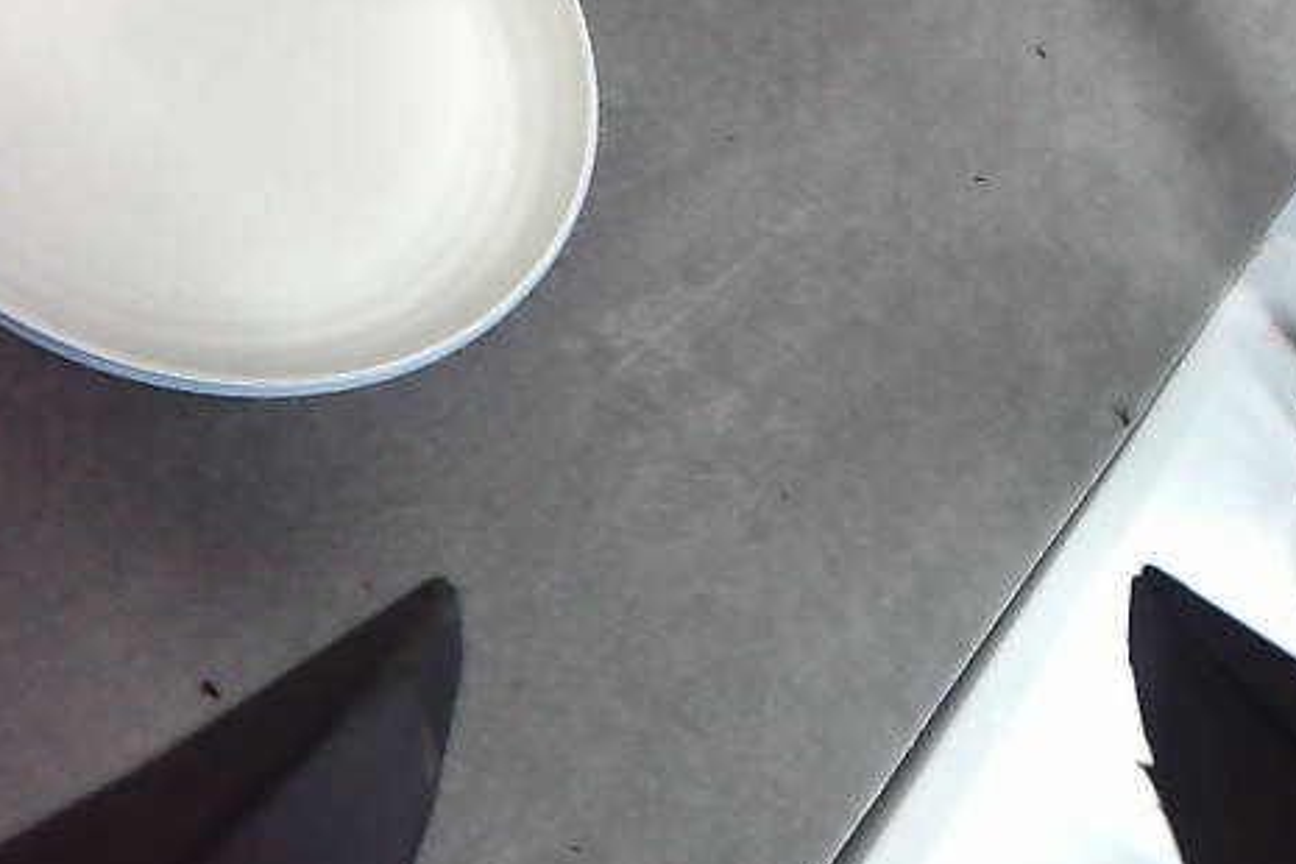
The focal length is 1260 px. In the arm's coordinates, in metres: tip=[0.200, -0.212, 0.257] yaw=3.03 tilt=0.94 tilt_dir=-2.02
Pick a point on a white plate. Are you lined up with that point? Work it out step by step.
White plate: pixel (196, 26)
Where the gripper would land if lowered straight down: (410, 859)
Gap right in the image ≈ -0.088 m
Gap up in the image ≈ 0.187 m
Image right, in the arm's axes = (cos(yaw), sin(yaw)) = (cos(3.03), sin(3.03)) = (-0.994, 0.111)
Image up, in the arm's axes = (-sin(yaw), cos(yaw)) = (-0.111, -0.994)
Move = gap right × image right + gap up × image up = -0.088 × (-0.994, 0.111) + 0.187 × (-0.111, -0.994) = (0.067, -0.196) m
Goal = tip + move = (0.200, -0.212) + (0.067, -0.196) = (0.267, -0.408) m
Distance to move = √(0.067² + (-0.196)²) = 0.207 m
Lined up (within 0.02 m)? 0.207 ≥ 0.02, so no
